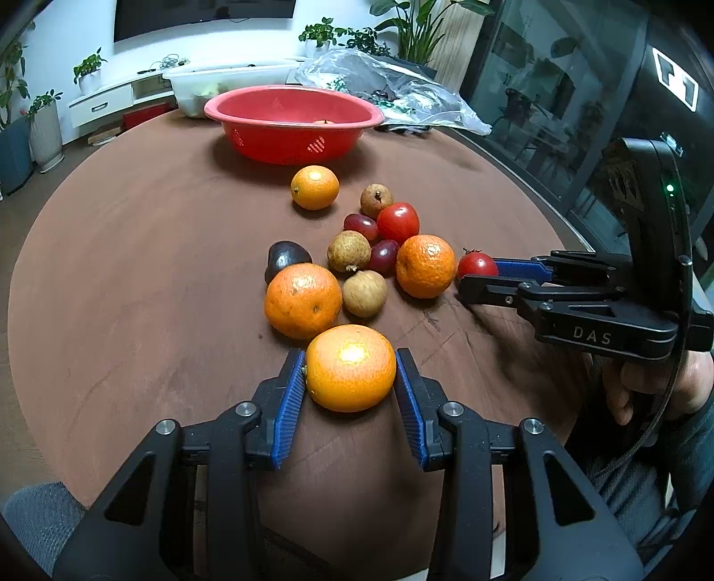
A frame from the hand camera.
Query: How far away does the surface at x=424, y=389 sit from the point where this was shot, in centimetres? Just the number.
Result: 8.9
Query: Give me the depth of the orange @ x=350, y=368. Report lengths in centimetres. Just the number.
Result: 10.1
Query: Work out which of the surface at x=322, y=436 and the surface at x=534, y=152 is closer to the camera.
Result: surface at x=322, y=436
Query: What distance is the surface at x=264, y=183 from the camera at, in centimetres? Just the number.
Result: 22.8
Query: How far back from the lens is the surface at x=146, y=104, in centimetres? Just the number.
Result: 120.7
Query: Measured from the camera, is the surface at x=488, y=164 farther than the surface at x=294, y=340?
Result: Yep.
